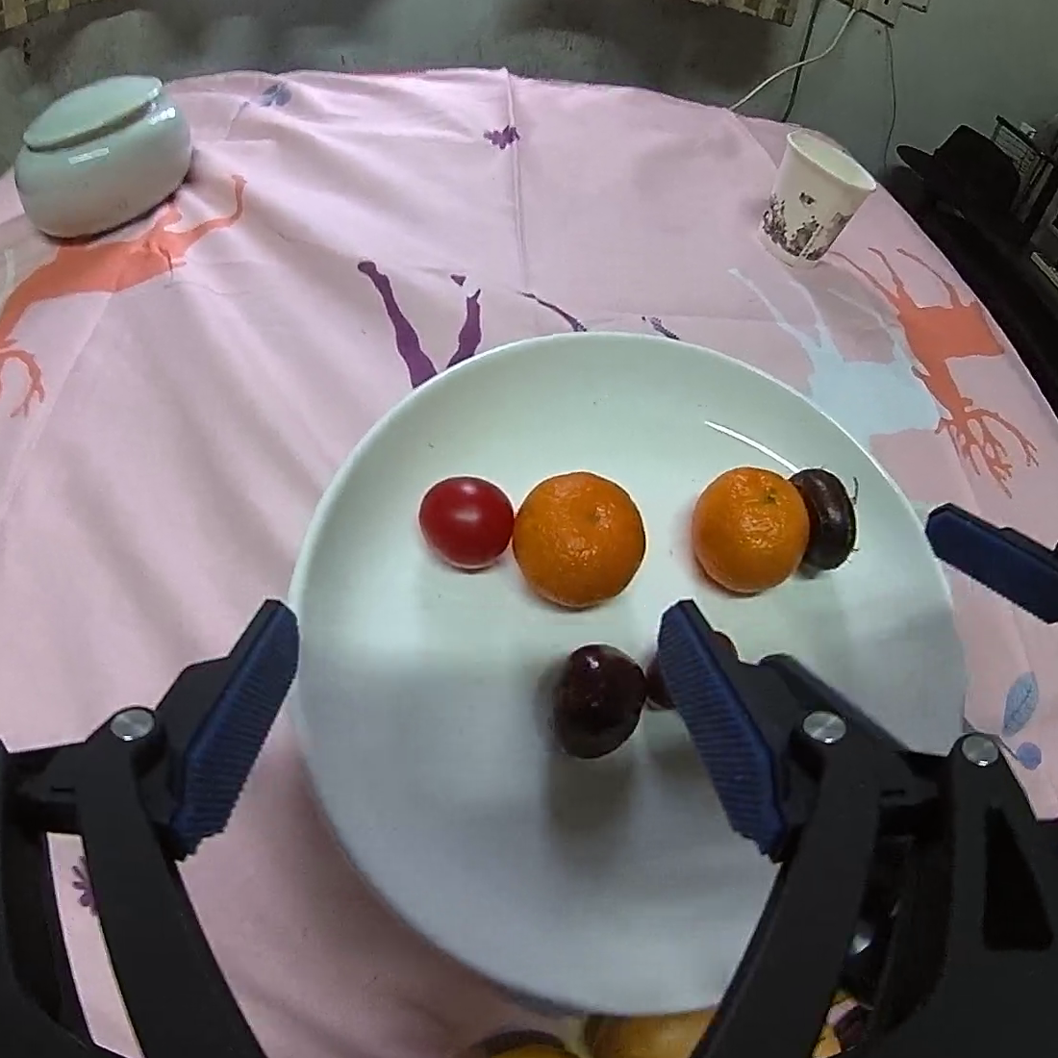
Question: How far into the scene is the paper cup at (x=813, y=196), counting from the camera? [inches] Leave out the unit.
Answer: 12.7

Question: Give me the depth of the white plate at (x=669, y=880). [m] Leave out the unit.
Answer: 0.148

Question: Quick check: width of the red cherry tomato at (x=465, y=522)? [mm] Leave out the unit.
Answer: 32

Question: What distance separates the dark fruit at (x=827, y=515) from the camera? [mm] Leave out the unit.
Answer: 196

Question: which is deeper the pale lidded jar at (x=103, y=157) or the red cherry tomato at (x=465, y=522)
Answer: pale lidded jar

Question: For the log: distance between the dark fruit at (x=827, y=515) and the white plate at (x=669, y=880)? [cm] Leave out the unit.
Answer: 14.4

